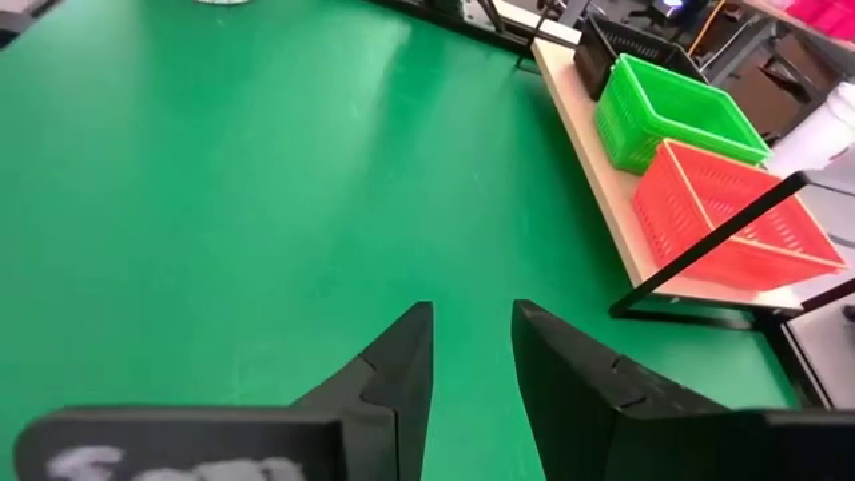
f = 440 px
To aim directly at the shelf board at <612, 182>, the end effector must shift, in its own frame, down.
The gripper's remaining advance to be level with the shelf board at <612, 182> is 0.330 meters.
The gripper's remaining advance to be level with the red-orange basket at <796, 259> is 0.222 meters.
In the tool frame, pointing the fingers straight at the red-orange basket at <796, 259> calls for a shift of 0.281 meters to the right and 0.076 meters down.
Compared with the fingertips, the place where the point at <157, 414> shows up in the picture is lower.
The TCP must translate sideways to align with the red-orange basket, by 0.281 meters to the right.
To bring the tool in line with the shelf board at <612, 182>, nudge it right.
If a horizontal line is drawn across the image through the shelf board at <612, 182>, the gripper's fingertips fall below it.
